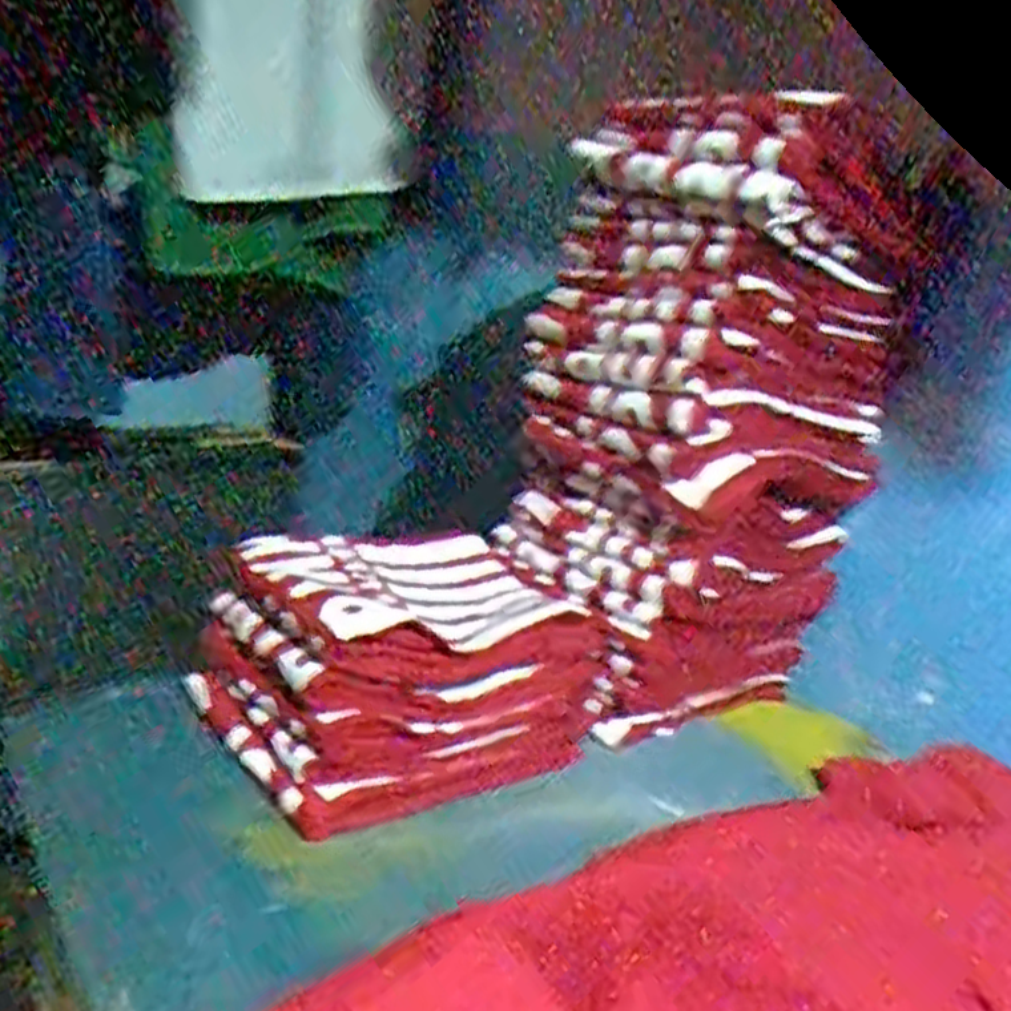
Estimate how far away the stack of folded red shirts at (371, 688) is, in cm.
83.9
